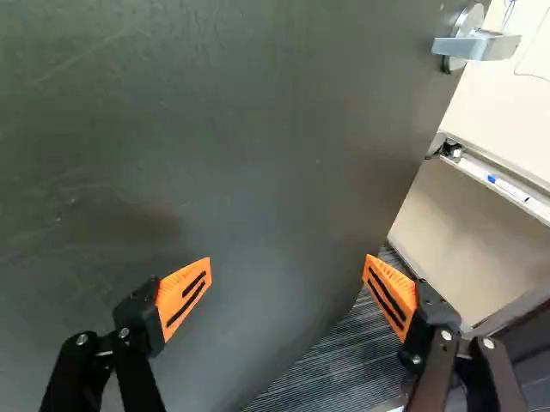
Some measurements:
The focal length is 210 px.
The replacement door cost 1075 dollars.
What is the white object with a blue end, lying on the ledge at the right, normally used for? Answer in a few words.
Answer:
Writing on a whiteboard
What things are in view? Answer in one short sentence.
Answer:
There is a dark door with a silver handle, a white board with a marker on its ledge, a beige wall, a striped grey carpet and two orange-tipped gripper fingers.
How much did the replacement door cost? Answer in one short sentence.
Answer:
The replacement door cost 1075 dollars.
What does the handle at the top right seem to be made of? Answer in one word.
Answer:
Metal
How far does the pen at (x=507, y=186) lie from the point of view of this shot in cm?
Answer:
around 58.0 cm
